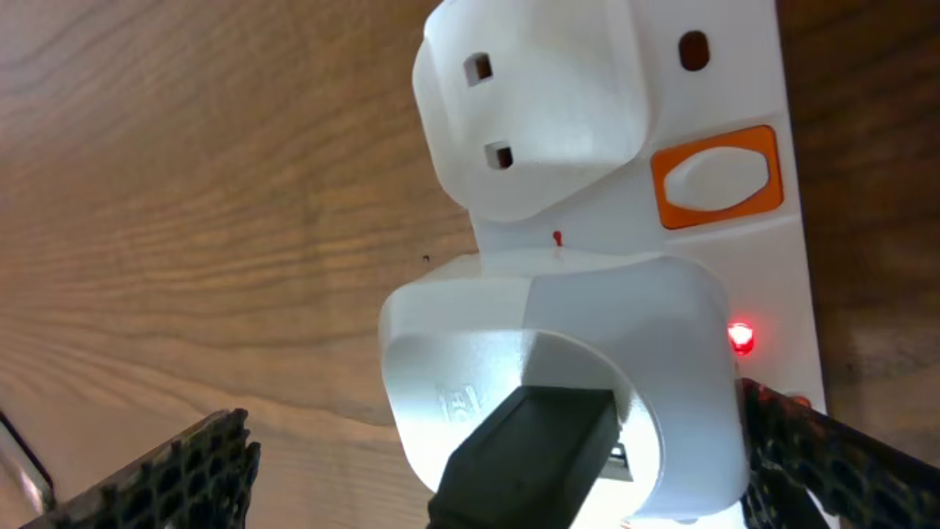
To grasp the white adapter located at (602, 103), the jaws have to slide right.
From where the picture was taken, the white adapter located at (602, 103) is about eighty-seven millimetres away.
